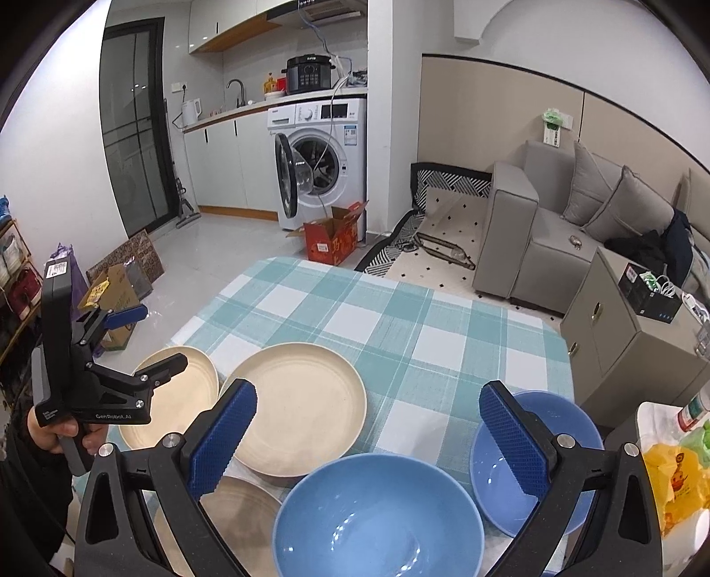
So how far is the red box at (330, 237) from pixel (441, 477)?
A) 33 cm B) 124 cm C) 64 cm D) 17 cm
B

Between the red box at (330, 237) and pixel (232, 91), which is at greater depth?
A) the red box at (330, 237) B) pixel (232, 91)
B

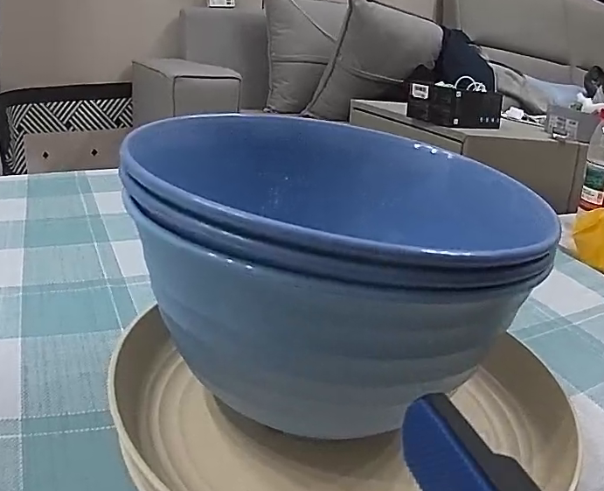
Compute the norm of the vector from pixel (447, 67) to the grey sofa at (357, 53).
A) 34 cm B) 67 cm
A

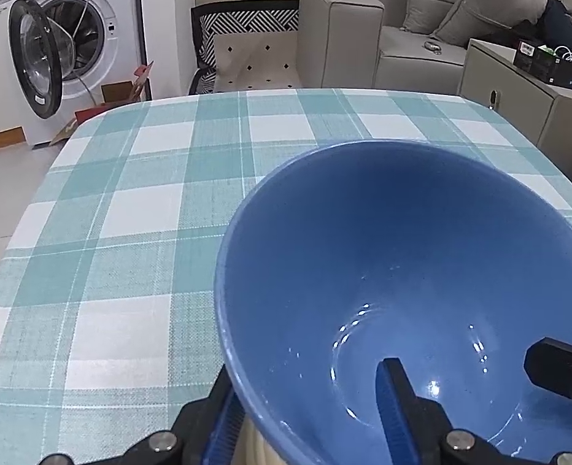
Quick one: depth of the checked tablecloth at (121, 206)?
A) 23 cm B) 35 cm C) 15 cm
B

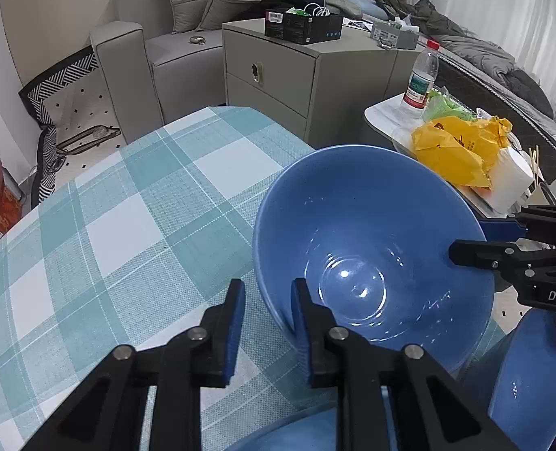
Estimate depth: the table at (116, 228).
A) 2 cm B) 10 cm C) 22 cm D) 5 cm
C

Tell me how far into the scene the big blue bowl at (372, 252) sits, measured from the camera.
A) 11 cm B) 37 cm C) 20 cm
C

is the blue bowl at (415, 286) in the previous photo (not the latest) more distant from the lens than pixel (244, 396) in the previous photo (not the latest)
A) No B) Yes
B

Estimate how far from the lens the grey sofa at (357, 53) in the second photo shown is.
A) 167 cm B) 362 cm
A

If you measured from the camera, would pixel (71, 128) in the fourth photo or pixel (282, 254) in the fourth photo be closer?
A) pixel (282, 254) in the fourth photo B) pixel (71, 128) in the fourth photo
A

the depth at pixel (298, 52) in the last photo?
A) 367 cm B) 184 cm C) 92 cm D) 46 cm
D

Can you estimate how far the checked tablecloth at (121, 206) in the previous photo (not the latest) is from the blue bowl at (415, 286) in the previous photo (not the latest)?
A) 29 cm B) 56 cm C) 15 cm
A

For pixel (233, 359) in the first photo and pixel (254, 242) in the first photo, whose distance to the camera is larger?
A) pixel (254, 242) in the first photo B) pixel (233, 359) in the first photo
A

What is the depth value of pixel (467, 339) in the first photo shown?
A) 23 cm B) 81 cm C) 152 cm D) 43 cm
D

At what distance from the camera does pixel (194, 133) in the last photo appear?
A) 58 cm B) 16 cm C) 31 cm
C

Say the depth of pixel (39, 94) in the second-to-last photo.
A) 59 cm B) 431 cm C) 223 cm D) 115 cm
D

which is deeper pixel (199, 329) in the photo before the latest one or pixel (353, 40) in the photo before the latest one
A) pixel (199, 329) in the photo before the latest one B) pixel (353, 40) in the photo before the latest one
B

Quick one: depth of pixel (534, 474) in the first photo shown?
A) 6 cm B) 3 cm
A

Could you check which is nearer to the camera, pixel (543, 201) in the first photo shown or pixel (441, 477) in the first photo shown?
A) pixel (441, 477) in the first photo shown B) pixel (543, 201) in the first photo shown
A

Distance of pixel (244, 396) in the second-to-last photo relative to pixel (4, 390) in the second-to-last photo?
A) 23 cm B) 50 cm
A

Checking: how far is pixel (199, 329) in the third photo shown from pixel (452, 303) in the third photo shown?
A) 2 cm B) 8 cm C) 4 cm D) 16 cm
D

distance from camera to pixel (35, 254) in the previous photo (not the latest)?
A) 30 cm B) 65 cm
A

